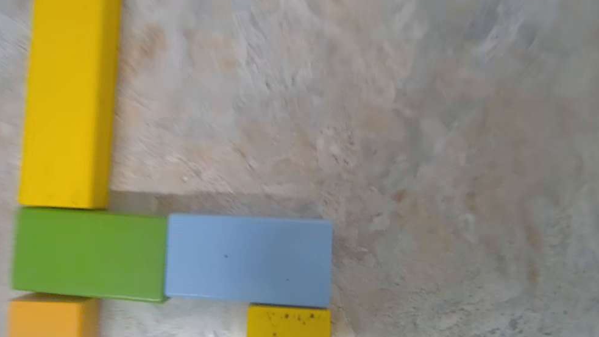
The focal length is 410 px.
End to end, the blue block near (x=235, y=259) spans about 6.1 cm.
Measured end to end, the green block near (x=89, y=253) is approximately 6.0 cm.
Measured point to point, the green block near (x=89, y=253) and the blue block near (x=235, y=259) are 5.7 cm apart.
